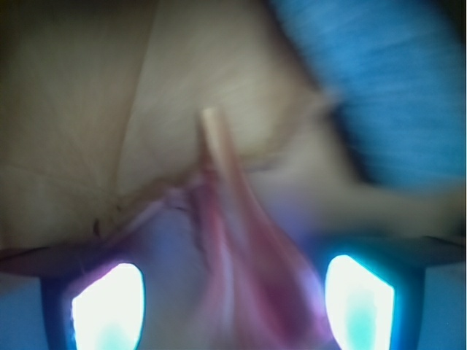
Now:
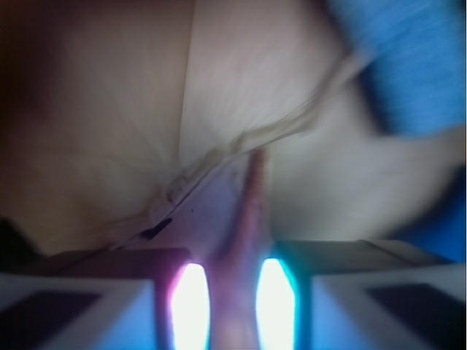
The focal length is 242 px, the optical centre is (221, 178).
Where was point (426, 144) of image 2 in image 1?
[416, 201]
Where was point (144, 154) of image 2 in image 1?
[77, 174]
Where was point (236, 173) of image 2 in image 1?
[182, 209]
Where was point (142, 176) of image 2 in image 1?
[72, 199]
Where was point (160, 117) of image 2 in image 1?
[101, 133]
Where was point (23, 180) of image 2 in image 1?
out of view
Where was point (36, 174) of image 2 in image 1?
out of view
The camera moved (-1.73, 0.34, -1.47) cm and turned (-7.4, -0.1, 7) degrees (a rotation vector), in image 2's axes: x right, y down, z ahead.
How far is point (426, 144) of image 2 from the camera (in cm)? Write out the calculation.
In image 1: (416, 201)
Lens distortion: too large to triangulate
Depth by eye ~ 9.2 cm
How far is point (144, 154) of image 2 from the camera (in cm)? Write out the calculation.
In image 1: (77, 174)
Lens distortion: small
Without the rotation = (77, 174) rotated by (7.4, 0.1, -7) degrees = (75, 160)
Shift in x = 75 - 144 = -69 px
Pixels from centre = 75 - 221 = -146 px
Depth = (focal length * move right - pixels from centre * move ahead) / shift = (242 * (-1.73) - (-146) * (-1.47)) / (-69) = (-418.66 - 214.62) / (-69) = -633.28 / (-69) = 9.2 cm
